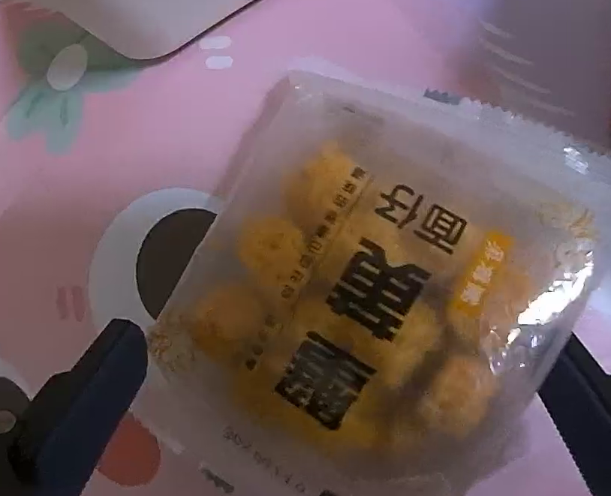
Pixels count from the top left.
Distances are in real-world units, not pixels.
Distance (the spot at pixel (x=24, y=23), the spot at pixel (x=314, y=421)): 8 inches.
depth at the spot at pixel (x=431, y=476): 4 inches.
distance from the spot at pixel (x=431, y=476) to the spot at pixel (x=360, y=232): 2 inches.
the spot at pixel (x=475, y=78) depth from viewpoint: 5 inches.
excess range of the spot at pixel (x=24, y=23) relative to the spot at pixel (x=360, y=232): 3 inches.
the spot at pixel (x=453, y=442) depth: 3 inches.
